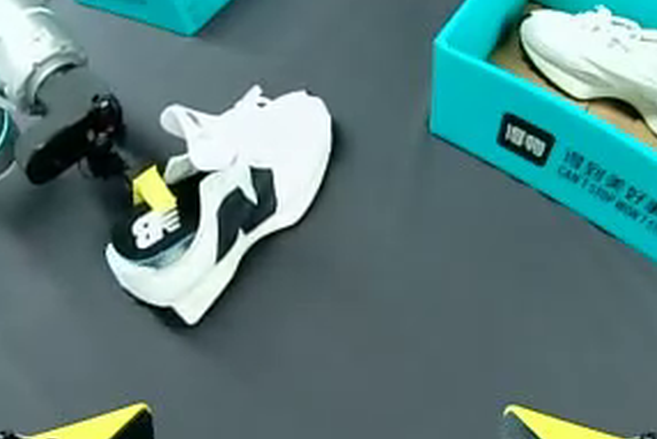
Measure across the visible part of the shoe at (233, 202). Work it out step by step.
Physical size ≈ 14.1 cm
Edge pixels: (163, 173), (288, 226)
Size in pixels = sqrt((288 - 163)^2 + (226 - 173)^2) = 136 px
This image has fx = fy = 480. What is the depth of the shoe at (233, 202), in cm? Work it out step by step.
Depth = focal length * physical size / size in pixels = 480 * 14.1 / 136 = 49.8 cm
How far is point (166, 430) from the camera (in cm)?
44.7
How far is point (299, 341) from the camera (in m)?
0.466
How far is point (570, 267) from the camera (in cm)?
45.2
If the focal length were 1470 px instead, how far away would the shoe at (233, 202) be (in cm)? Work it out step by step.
Depth = focal length * physical size / size in pixels = 1470 * 14.1 / 136 = 152.4 cm
